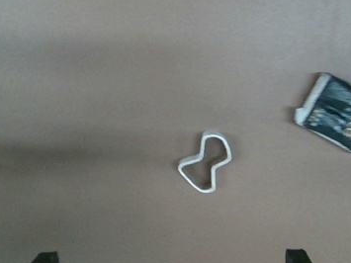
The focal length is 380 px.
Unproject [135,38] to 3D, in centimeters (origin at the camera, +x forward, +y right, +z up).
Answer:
(35.6, -3.7, 8.7)

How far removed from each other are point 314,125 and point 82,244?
0.27 metres

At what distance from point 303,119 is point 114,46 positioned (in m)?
0.19

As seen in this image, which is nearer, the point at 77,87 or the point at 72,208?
the point at 77,87

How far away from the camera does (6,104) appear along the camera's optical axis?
0.38 metres

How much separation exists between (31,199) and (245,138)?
0.745 ft

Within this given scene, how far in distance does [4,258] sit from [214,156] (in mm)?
251

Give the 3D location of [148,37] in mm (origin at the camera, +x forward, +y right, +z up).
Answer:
(355, -24, 88)

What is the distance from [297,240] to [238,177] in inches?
3.66

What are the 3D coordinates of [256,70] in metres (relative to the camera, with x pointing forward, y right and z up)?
(0.354, 0.076, 0.057)

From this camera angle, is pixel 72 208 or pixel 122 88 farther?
pixel 72 208

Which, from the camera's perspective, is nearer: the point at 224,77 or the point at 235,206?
the point at 224,77

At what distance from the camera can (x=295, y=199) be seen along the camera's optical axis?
381mm

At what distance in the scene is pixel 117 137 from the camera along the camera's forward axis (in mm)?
381

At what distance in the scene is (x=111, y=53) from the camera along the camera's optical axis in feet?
1.19

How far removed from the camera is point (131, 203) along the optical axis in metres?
0.40

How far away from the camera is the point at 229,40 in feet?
1.15

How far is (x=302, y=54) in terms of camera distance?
0.35 meters

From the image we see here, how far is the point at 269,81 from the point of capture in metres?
0.36

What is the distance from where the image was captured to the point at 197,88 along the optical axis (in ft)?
1.19

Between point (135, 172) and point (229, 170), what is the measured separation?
0.311 feet
